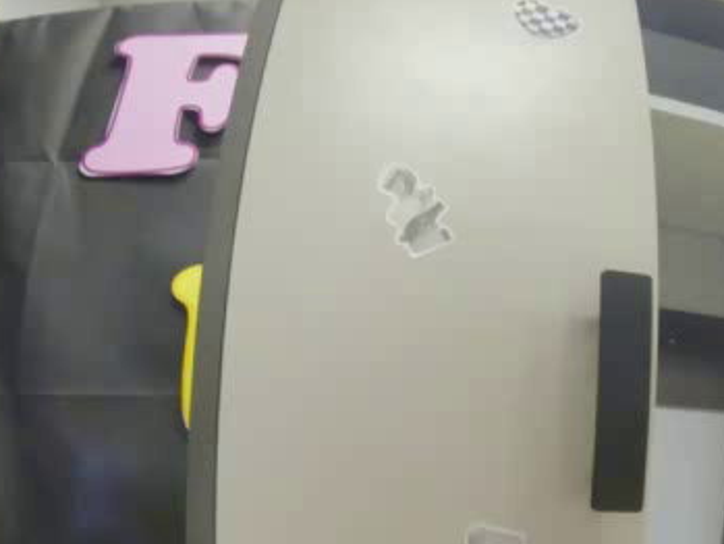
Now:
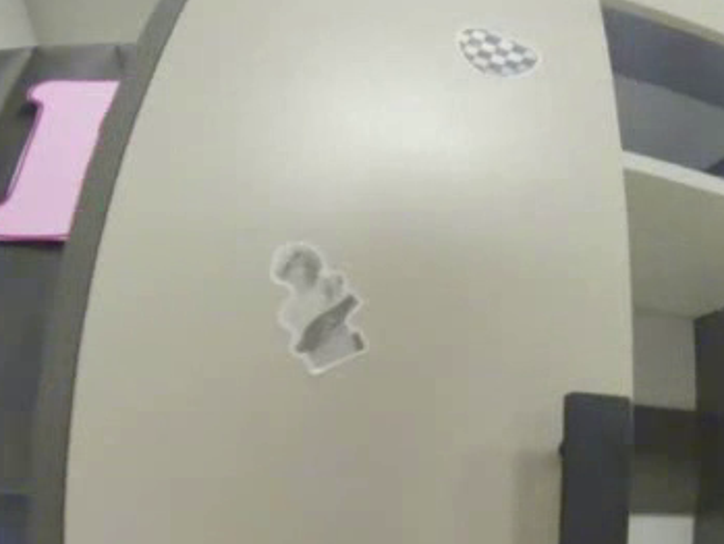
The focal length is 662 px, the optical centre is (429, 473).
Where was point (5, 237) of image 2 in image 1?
[107, 173]
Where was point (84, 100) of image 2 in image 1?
[170, 52]
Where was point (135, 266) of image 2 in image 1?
[271, 182]
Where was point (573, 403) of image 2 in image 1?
[608, 279]
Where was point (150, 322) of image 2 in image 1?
[287, 223]
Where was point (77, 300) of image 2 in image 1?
[229, 207]
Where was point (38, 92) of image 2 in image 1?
[125, 46]
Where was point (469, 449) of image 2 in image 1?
[529, 316]
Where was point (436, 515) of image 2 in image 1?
[504, 365]
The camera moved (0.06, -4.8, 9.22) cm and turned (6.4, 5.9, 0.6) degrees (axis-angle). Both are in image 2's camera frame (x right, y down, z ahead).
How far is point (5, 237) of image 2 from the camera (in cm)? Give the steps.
Same point in image 1: (107, 173)
Lens distortion: too large to triangulate
Estimated depth ≈ 66.8 cm
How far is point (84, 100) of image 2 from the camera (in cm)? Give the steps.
Same point in image 1: (170, 52)
Lens distortion: too large to triangulate
Estimated depth ≈ 70.2 cm
